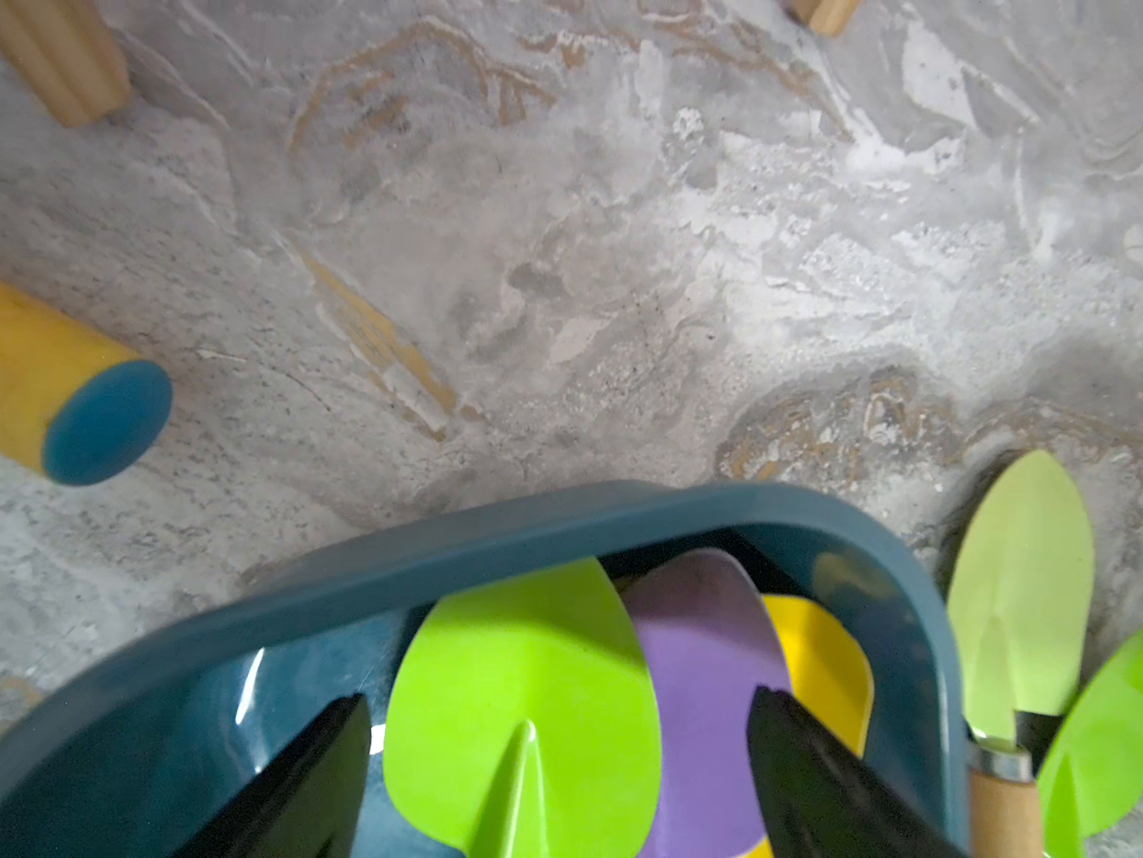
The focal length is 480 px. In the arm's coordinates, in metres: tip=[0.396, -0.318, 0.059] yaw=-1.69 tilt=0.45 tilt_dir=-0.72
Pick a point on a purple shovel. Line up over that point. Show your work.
Purple shovel: pixel (703, 623)
Spot straight below the gripper: (540, 662)
Offset right in the image ≈ 0.036 m
Offset up in the image ≈ 0.008 m
Image right, in the arm's axes = (cos(yaw), sin(yaw)) = (cos(-1.69), sin(-1.69)) = (-0.119, -0.993)
Image up, in the arm's axes = (-sin(yaw), cos(yaw)) = (0.993, -0.119)
Move = offset right · image right + offset up · image up = 0.036 · (-0.119, -0.993) + 0.008 · (0.993, -0.119) = (0.004, -0.037) m
Target = tip + move = (0.396, -0.318) + (0.004, -0.037) = (0.400, -0.355) m
Length of the move = √(0.004² + (-0.037)²) = 0.037 m
Lined up to begin with (within 0.02 m)? 0.037 ≥ 0.02, so no
